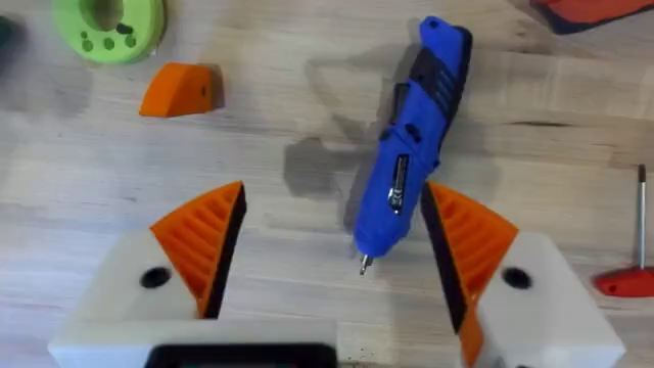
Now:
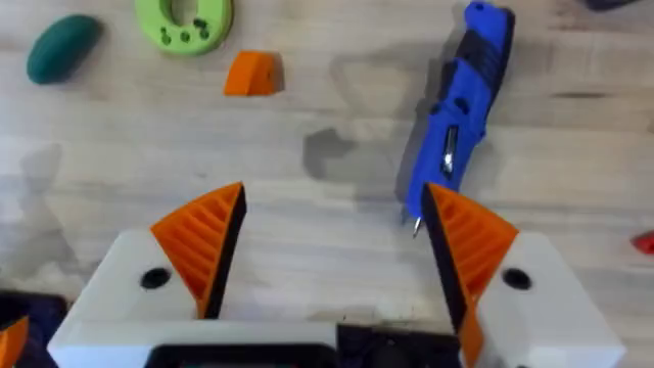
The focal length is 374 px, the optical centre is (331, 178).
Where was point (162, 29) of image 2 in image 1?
[83, 34]
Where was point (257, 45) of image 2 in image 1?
[191, 56]
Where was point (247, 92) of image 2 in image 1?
[167, 112]
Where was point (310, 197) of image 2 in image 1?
[251, 225]
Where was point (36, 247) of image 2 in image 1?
out of view
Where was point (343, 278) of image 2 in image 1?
[288, 314]
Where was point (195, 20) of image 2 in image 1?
[120, 26]
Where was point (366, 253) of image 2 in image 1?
[313, 287]
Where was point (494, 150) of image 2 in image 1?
[451, 180]
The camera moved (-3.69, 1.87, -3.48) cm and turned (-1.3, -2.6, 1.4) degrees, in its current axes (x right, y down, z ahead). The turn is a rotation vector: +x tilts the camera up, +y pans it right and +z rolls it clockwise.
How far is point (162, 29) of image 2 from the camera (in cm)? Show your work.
Same point in image 1: (83, 34)
Lens distortion: small
With the camera's turn undone = (83, 34) rotated by (1.3, 2.6, -1.4) degrees = (101, 34)
Parallax in x = 101 − 162 = -61 px
Pixels from centre = 101 − 331 = -230 px
Depth = (focal length × move right − pixels from centre × move ahead) ÷ parallax = (374 × (-3.69) − (-230) × (-3.48)) ÷ (-61) = (-1380.06 − 800.4) ÷ (-61) = -2180.46 ÷ (-61) = 35.7 cm
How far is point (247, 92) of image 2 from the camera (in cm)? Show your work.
Same point in image 1: (167, 112)
Lens distortion: small
With the camera's turn undone = (167, 112) rotated by (1.3, 2.6, -1.4) degrees = (185, 108)
Parallax in x = 185 − 247 = -62 px
Pixels from centre = 185 − 331 = -146 px
Depth = (focal length × move right − pixels from centre × move ahead) ÷ parallax = (374 × (-3.69) − (-146) × (-3.48)) ÷ (-62) = (-1380.06 − 508.08) ÷ (-62) = -1888.14 ÷ (-62) = 30.5 cm
